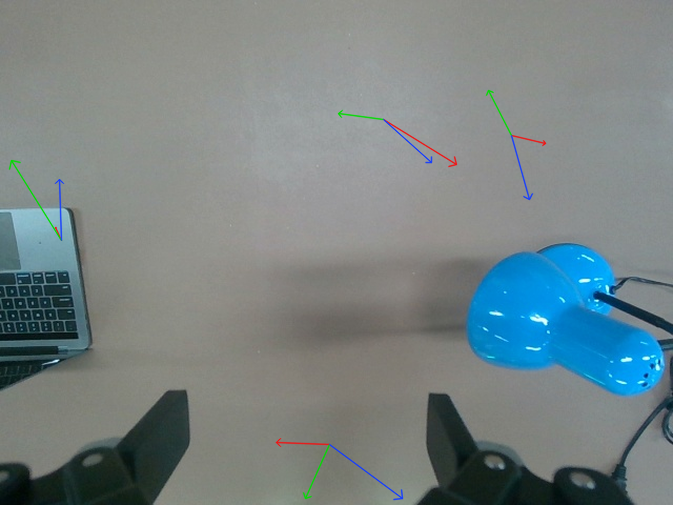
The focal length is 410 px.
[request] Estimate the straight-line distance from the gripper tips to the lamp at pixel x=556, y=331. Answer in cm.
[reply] About 25.5 centimetres.
